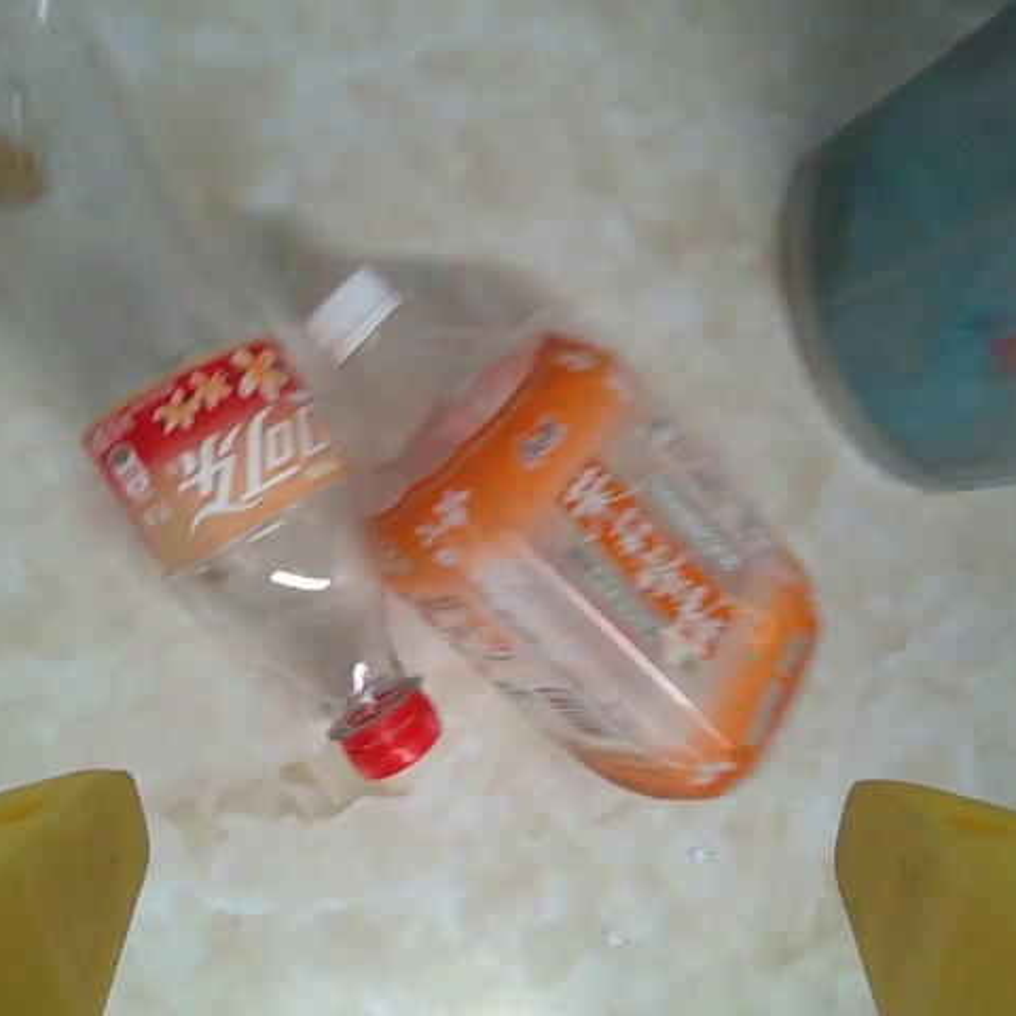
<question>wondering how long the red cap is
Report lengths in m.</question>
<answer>0.029 metres</answer>
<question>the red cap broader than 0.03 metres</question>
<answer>Nope</answer>
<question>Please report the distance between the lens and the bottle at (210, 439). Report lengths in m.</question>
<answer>0.213 metres</answer>
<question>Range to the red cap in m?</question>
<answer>0.241 metres</answer>
